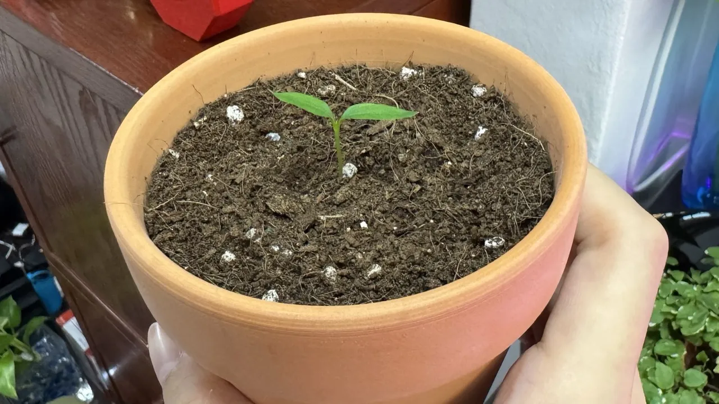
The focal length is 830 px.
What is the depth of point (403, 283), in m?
0.221
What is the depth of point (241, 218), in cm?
24.0
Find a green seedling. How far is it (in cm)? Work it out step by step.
Position in the image: (345, 116)
Edge pixels: (274, 95), (415, 114)
Size in the image = √((415 - 274)² + (114 - 95)²) = 142 px
Actual size ≈ 3.9 cm
Depth = focal length × actual size / size in the image = 830 × 3.9 / 142 = 22.8 cm
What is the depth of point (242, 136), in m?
0.267
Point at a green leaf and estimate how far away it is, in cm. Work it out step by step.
Position in the image: (376, 112)
Edge pixels: (342, 113), (416, 113)
Size in the image = 416 - 342 = 74 px
Actual size ≈ 2.0 cm
Depth = focal length × actual size / size in the image = 830 × 2.0 / 74 = 22.4 cm
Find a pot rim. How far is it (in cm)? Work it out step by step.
Position in the image: (363, 312)
Edge pixels: (115, 229), (582, 186)
Size in the image = √((582 - 115)² + (229 - 186)²) = 469 px
Actual size ≈ 11.6 cm
Depth = focal length × actual size / size in the image = 830 × 11.6 / 469 = 20.5 cm
